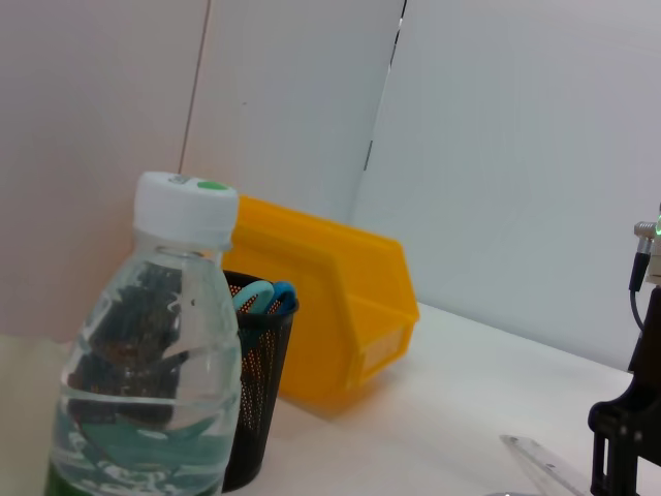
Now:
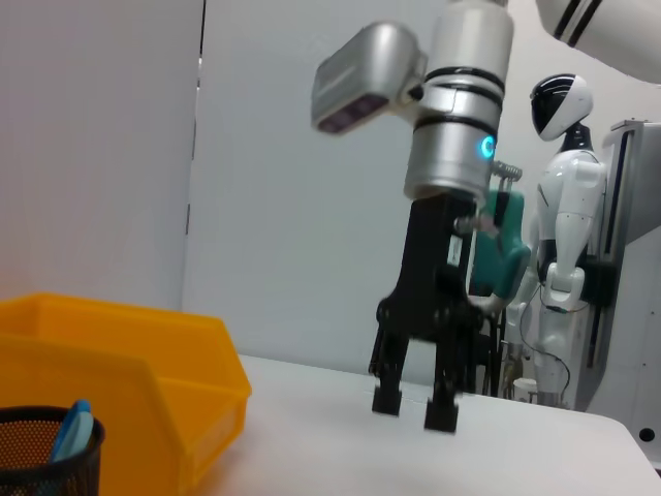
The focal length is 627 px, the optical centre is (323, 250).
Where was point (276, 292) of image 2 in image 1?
[445, 240]
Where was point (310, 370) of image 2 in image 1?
[469, 323]
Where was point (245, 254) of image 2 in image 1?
[420, 197]
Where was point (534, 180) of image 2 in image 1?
out of view
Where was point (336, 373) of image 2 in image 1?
[496, 331]
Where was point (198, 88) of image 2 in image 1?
[401, 23]
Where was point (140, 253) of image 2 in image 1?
[323, 179]
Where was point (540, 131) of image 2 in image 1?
out of view
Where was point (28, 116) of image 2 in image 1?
[252, 21]
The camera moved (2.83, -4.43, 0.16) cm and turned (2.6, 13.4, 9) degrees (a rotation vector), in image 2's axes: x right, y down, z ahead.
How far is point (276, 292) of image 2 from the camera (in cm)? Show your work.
In image 1: (445, 240)
Lens distortion: small
Corrected for the turn = (445, 240) rotated by (-2.6, -13.4, -9) degrees = (297, 261)
Disparity in y = 261 - 292 = -31 px
Pixels from centre = 261 - 250 = 11 px
Depth = (focal length × move down - pixels from centre × move ahead) / disparity = (627 × (-4.43) - 11 × 0.16) / (-31) = (-2777.61 - 1.76) / (-31) = -2779.37 / (-31) = 89.7 cm
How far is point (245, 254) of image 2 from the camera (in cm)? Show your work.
In image 1: (420, 197)
Lens distortion: small
Corrected for the turn = (420, 197) rotated by (-2.6, -13.4, -9) degrees = (266, 223)
Disparity in y = 223 - 254 = -31 px
Pixels from centre = 223 - 250 = -27 px
Depth = (focal length × move down - pixels from centre × move ahead) / disparity = (627 × (-4.43) - (-27) × 0.16) / (-31) = (-2777.61 - (-4.32)) / (-31) = -2773.29 / (-31) = 89.5 cm
